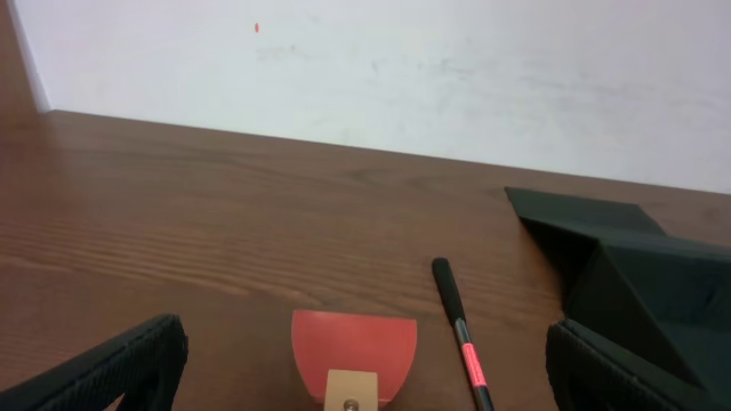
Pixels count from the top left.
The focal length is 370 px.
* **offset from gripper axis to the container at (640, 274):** Right: 0.229 m, then down: 0.115 m
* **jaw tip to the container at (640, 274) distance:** 0.315 m
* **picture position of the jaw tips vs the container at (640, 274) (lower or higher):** Lower
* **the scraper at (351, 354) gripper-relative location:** Left: 0.012 m, then down: 0.140 m, then forward: 0.121 m
